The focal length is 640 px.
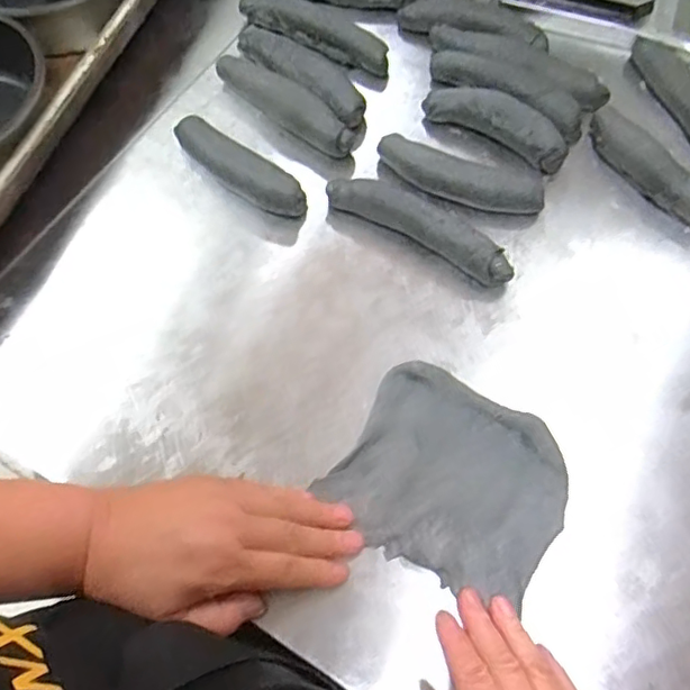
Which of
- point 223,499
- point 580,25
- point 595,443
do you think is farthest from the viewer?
point 580,25

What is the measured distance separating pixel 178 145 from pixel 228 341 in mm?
176

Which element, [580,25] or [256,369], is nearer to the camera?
[256,369]

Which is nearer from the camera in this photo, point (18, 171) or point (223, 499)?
point (223, 499)

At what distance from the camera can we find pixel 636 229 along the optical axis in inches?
18.87

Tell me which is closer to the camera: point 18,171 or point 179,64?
point 18,171

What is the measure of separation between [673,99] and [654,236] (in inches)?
4.92

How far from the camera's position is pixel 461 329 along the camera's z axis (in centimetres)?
44.8

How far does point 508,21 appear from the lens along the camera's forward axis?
54.3 cm

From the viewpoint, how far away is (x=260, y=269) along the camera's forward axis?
1.548ft

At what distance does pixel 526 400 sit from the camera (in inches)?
16.76

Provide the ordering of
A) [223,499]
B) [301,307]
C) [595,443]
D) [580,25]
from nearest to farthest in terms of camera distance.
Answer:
[223,499]
[595,443]
[301,307]
[580,25]

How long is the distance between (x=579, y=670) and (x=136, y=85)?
0.547 metres

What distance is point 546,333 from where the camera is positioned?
1.463 feet

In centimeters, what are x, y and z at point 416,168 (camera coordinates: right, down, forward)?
(5.4, -13.3, 48.1)

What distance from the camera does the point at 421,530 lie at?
0.384 metres

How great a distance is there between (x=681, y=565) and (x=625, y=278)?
198 millimetres

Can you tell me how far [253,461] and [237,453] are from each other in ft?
0.038

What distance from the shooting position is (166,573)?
0.333 m

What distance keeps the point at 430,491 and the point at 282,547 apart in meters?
0.098

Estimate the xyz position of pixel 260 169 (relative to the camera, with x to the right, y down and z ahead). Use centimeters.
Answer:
(-6.3, -13.1, 47.6)

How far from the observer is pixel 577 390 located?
1.408 feet

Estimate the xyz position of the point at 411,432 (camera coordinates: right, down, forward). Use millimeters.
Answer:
(42, 55, 405)
